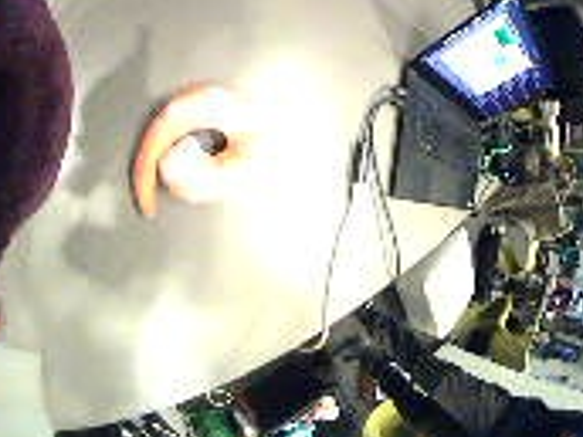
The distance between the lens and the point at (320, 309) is 38.3 cm.
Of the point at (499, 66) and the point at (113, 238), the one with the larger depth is the point at (499, 66).
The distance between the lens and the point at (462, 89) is 42.4 cm.
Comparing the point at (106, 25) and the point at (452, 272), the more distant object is the point at (452, 272).
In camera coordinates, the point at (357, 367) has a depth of 140.5 cm.
